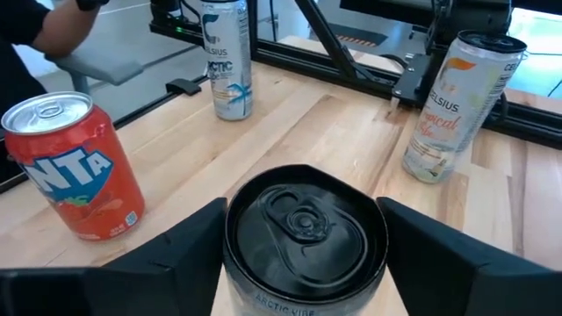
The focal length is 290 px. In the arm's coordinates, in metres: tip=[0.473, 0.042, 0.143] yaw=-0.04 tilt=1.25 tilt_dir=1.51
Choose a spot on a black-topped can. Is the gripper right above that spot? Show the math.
Black-topped can: at (302, 230)
Going straight down, the gripper lands at: (307, 207)
Error right in the image: about -0.003 m
Error up in the image: about -0.015 m
Image right, in the arm's axes = (cos(yaw), sin(yaw)) = (cos(-0.04), sin(-0.04)) = (0.999, -0.040)
Image up, in the arm's axes = (-sin(yaw), cos(yaw)) = (0.040, 0.999)
Move = error right * image right + error up * image up = -0.003 * (0.999, -0.040) + (-0.015) * (0.040, 0.999) = (-0.004, -0.015) m
New position = tip + move = (0.473, 0.042) + (-0.004, -0.015) = (0.469, 0.027) m
Distance to move = sqrt((-0.004)^2 + (-0.015)^2) = 0.016 m
Lined up (within 0.02 m)? 0.016 < 0.02, so yes
